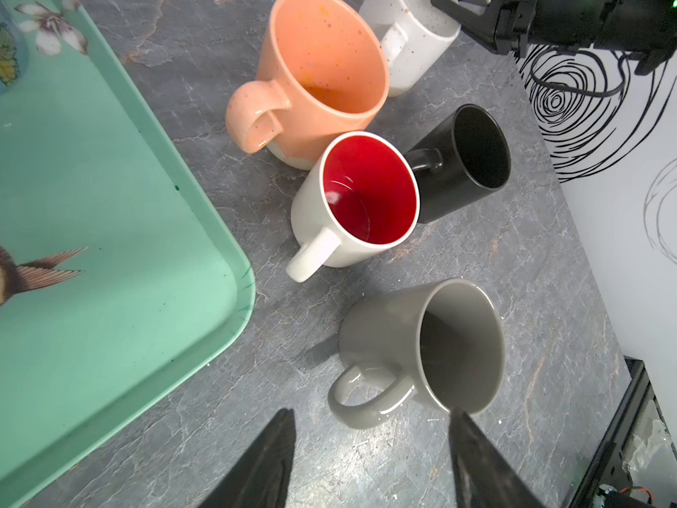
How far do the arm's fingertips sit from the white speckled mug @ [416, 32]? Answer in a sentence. The gap from the gripper tips to the white speckled mug @ [416, 32] is around 29.1 centimeters.
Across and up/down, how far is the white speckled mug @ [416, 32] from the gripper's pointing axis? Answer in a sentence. To center the white speckled mug @ [416, 32] on the tool axis, the gripper moves 4.3 centimeters to the right and 14.3 centimeters up.
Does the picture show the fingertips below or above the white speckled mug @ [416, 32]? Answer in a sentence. The fingertips appear below the white speckled mug @ [416, 32] in the picture.
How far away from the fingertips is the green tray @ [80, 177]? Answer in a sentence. The green tray @ [80, 177] lies roughly 23.0 centimeters from the fingertips.
